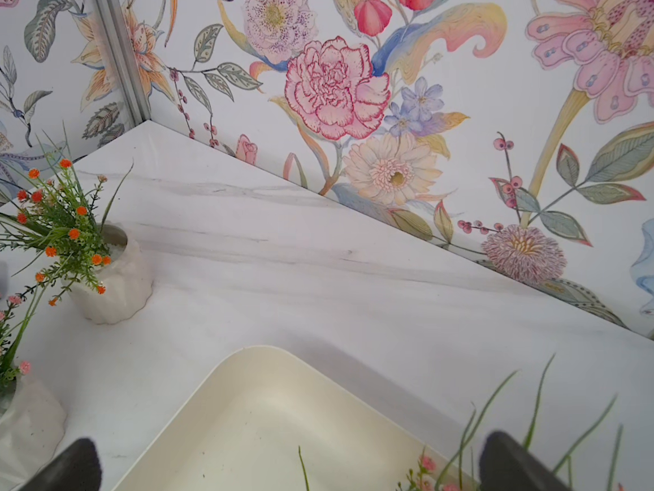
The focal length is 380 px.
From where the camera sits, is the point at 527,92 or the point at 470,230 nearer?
the point at 527,92

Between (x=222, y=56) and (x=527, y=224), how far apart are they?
48.0 centimetres

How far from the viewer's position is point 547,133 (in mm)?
418

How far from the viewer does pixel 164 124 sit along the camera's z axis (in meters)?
0.753

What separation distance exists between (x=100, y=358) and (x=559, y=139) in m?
0.536

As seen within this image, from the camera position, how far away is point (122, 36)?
0.655m

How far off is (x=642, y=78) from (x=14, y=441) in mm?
611

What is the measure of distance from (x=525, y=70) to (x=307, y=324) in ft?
1.092

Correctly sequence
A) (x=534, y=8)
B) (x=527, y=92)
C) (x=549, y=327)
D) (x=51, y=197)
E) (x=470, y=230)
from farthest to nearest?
(x=470, y=230)
(x=549, y=327)
(x=527, y=92)
(x=534, y=8)
(x=51, y=197)

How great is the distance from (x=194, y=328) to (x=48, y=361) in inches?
6.45

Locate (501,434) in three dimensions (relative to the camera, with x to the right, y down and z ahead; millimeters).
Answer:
(39, 40, 91)

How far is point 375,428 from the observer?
32.8 cm

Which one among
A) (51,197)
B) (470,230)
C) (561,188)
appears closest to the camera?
(51,197)

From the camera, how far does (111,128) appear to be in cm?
71.3

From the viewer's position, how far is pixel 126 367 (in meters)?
0.398

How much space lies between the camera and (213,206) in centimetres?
58.3

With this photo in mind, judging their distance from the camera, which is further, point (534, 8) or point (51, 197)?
point (534, 8)

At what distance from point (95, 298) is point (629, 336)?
0.605 m

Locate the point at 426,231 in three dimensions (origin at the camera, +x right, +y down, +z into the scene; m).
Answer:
(0.138, -0.019, 0.565)

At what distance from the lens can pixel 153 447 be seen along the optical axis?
283 millimetres

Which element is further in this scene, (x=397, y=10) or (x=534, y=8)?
(x=397, y=10)

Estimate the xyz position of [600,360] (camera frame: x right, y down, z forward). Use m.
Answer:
(0.293, 0.117, 0.449)

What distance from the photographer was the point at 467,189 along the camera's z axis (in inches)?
19.55
